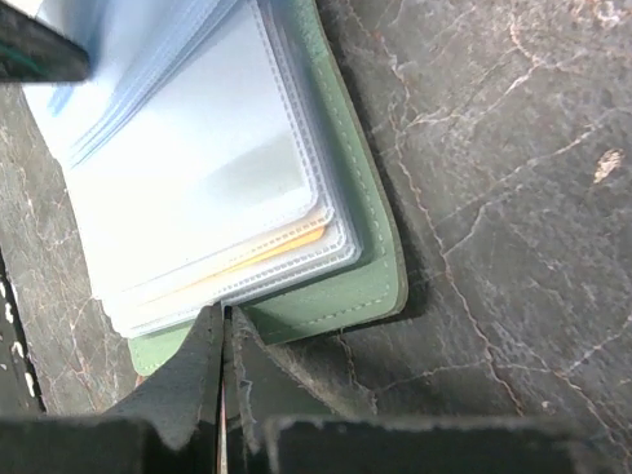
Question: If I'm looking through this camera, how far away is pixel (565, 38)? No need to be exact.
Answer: Approximately 105mm.

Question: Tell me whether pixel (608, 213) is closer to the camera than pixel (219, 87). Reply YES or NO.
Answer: YES

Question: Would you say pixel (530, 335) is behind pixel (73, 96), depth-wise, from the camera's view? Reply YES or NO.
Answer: NO

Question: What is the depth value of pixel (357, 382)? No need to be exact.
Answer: I'd estimate 135mm.

